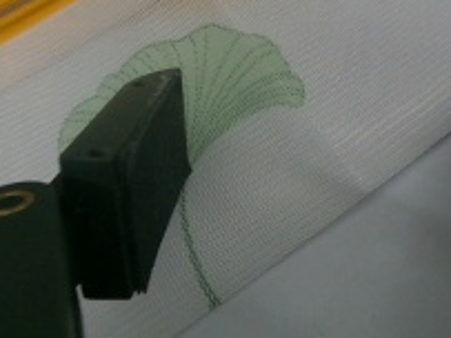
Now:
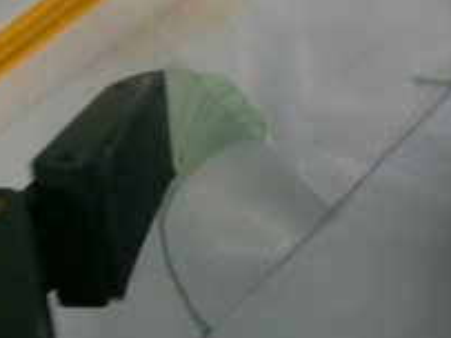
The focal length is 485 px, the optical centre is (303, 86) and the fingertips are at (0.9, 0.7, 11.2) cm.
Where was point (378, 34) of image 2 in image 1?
[444, 17]
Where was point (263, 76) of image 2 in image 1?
[310, 46]
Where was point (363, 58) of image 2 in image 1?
[425, 41]
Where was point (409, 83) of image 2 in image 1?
out of view
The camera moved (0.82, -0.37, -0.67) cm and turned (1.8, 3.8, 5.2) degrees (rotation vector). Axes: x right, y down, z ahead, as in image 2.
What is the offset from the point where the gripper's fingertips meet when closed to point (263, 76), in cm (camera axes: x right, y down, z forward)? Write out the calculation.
In image 1: (310, 46)
Lens distortion: small
With the camera's turn undone = (310, 46) rotated by (-1.8, -3.8, -5.2) degrees = (275, 62)
Parallax in y = 62 - 76 = -14 px
Pixels from centre = 62 - 86 = -24 px
Depth = (focal length · move down - pixels from centre · move ahead) / parallax = (485 · (-0.37) - (-24) · (-0.67)) / (-14) = (-179.45 - 16.08) / (-14) = -195.53 / (-14) = 14.0 cm
Right of the camera = (x - centre x) · depth / focal length = (263 - 303) · 14.0 / 485 = -1.2 cm
Down from the camera = (y - centre y) · depth / focal length = (76 - 86) · 14.0 / 485 = -0.3 cm
From the fingertips = (right, down, depth) - fingertips = (-1.2, -0.3, 14.0) - (0.9, 0.7, 11.2) = (-2.1, -1.0, 2.8) cm
Between the fingers? no
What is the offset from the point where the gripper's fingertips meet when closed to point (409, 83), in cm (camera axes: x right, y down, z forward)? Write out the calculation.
In image 1: out of view, so can't triangulate
Estimated depth ≈ 13.1 cm
Right of the camera = (x - centre x) · depth / focal length = (409 - 303) · 13.1 / 485 = 2.9 cm
Down from the camera = (y - centre y) · depth / focal length = (83 - 86) · 13.1 / 485 = -0.1 cm
From the fingertips = (right, down, depth) - fingertips = (2.9, -0.1, 13.1) - (0.9, 0.7, 11.2) = (2.0, -0.8, 1.9) cm
Between the fingers? no
